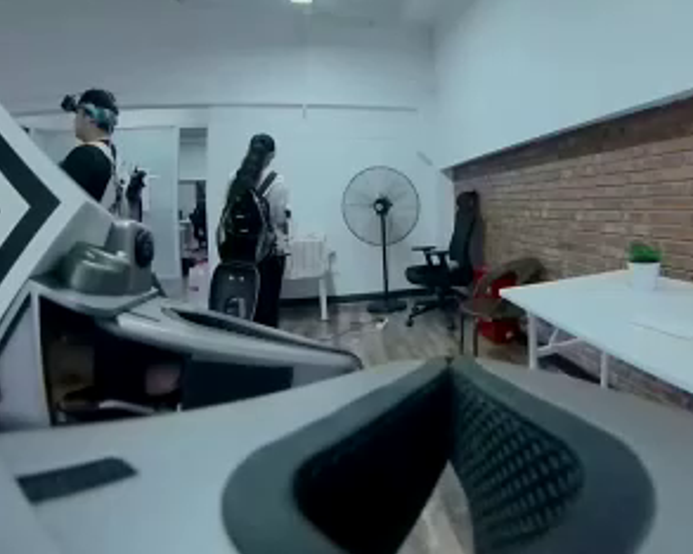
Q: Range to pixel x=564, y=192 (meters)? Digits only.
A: 1.77
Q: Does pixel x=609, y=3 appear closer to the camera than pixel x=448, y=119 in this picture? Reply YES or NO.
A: YES
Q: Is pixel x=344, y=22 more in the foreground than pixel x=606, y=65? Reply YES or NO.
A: NO
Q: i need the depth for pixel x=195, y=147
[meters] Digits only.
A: 3.92
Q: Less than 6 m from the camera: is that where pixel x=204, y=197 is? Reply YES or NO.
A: YES
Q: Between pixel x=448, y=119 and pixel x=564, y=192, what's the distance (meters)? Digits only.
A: 1.91
